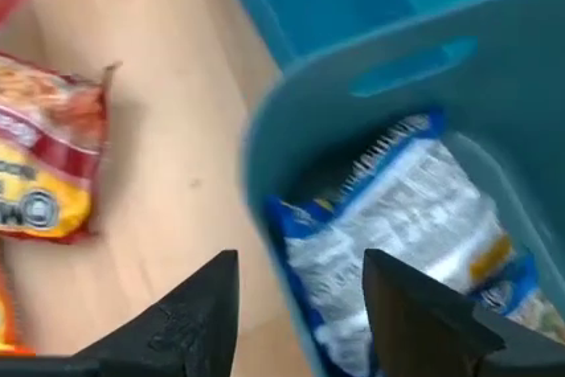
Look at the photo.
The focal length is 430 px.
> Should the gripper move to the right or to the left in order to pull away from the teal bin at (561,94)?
left
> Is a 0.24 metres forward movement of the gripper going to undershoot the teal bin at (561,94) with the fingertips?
no
